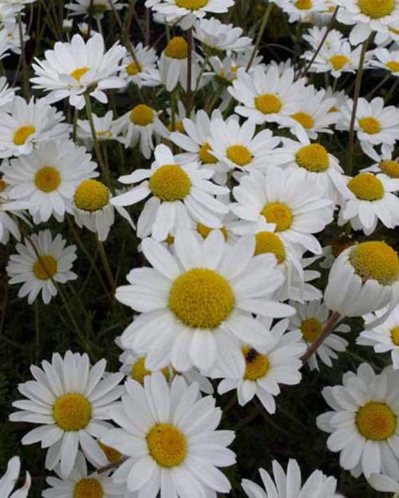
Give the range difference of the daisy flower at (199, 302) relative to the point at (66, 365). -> around -5.8 cm
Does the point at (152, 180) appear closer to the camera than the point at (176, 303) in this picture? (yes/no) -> no
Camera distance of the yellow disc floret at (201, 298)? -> around 26.3 cm
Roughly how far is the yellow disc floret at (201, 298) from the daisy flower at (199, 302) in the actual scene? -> around 0.1 cm
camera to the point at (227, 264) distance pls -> around 27.0 cm
